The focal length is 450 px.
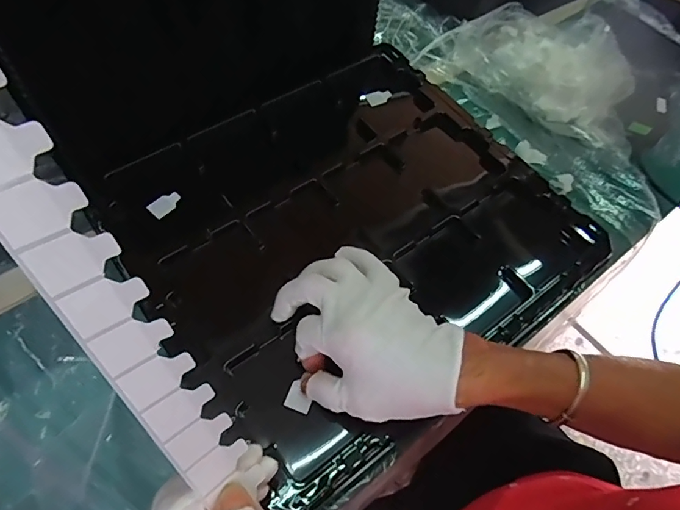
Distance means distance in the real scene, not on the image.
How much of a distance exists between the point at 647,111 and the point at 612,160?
11.6 centimetres

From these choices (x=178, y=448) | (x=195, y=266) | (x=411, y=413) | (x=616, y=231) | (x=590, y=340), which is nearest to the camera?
(x=178, y=448)

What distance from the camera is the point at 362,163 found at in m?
0.447

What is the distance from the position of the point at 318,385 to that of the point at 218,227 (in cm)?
16.3

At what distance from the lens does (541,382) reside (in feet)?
0.958

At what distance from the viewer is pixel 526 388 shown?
0.946 ft

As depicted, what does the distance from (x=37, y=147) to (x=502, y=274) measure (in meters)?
0.358

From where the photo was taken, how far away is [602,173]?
0.499 meters

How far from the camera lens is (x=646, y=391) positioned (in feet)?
1.014

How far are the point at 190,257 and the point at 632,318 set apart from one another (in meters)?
1.289

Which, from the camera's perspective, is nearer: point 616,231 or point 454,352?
point 454,352

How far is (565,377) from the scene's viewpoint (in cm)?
30.1

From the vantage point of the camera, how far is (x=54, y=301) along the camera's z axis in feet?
0.525

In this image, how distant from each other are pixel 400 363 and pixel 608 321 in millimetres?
1241

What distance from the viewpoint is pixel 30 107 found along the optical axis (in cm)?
35.9

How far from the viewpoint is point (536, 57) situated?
20.74 inches

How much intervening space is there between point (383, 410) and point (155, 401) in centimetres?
15.4

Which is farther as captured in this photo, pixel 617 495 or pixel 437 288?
pixel 437 288

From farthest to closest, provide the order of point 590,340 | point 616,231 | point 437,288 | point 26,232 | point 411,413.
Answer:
1. point 590,340
2. point 616,231
3. point 437,288
4. point 411,413
5. point 26,232

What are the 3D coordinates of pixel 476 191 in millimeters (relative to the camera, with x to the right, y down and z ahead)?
(131, -62, 438)

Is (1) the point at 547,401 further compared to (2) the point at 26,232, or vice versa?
(1) the point at 547,401

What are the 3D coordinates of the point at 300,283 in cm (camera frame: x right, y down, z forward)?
(-2.9, 2.1, 33.0)

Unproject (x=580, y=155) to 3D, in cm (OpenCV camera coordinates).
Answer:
(27.5, -11.4, 51.7)
